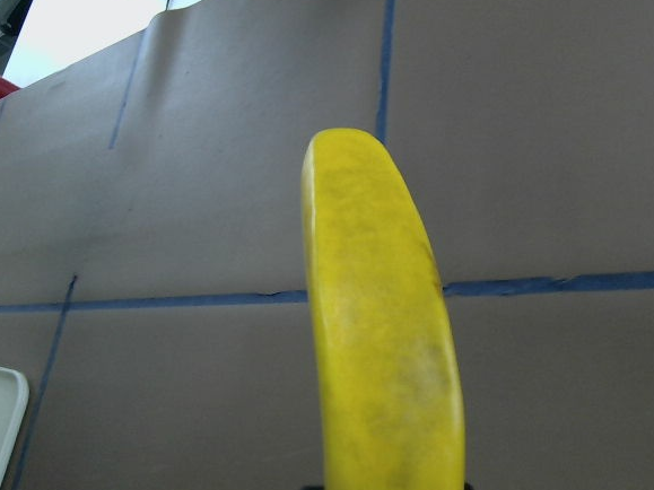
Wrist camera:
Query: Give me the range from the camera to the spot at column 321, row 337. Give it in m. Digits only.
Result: 0.123
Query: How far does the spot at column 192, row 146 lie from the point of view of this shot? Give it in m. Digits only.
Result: 0.569
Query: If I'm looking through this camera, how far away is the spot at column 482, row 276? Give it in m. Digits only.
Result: 0.337
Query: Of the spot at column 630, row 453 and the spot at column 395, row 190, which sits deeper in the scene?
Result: spot at column 630, row 453
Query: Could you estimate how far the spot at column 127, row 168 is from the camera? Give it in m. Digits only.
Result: 0.631
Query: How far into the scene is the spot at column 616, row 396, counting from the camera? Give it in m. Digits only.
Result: 0.274
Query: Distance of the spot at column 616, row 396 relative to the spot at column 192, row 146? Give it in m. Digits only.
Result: 0.460
